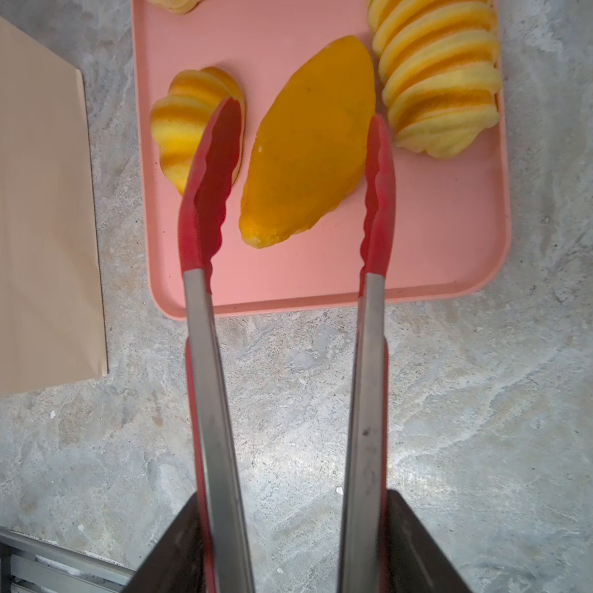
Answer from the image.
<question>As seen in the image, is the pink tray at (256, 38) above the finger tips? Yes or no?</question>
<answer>Yes.</answer>
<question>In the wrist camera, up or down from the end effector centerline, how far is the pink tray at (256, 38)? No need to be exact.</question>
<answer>15 centimetres up.</answer>
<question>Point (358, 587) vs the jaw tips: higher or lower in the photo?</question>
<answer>Lower.</answer>
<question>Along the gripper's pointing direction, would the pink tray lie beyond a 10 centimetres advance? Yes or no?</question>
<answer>Yes.</answer>
